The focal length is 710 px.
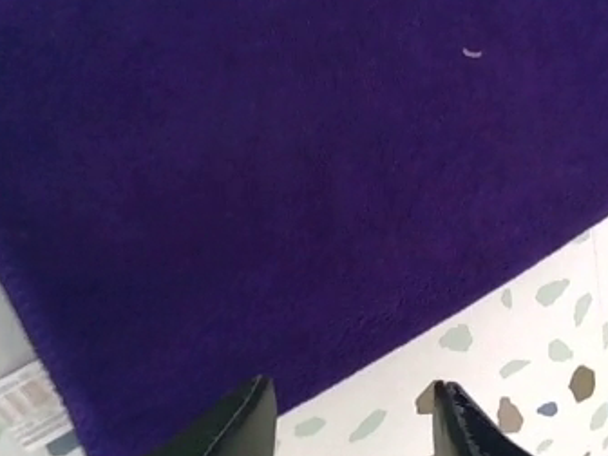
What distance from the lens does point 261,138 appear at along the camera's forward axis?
21.0 cm

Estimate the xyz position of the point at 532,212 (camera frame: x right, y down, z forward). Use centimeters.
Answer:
(8.5, -0.6, 25.4)

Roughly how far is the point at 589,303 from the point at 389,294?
103 millimetres

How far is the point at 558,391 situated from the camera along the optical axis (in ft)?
0.958

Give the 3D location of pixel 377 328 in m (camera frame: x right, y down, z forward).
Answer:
(0.025, 0.034, 0.238)

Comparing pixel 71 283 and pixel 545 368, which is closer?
pixel 71 283

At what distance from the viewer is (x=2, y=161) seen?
18.5 centimetres

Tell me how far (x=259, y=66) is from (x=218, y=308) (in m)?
0.072

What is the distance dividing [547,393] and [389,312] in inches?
3.92

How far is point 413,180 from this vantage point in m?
0.233

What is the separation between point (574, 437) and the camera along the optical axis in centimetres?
30.3

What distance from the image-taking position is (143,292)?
8.17 inches

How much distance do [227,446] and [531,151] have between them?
18.2 cm

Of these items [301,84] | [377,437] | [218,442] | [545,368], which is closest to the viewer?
[218,442]

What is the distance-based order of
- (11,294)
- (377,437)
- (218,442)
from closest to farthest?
(218,442) < (11,294) < (377,437)

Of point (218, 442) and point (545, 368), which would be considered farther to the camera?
point (545, 368)

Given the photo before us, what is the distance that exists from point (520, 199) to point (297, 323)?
0.093 meters

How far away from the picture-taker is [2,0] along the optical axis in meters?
0.181

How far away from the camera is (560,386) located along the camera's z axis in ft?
0.957

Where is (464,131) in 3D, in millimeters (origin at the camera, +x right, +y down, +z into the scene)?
(54, -32, 235)

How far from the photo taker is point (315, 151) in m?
0.217

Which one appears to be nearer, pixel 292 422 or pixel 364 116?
pixel 364 116

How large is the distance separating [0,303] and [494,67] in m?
0.166
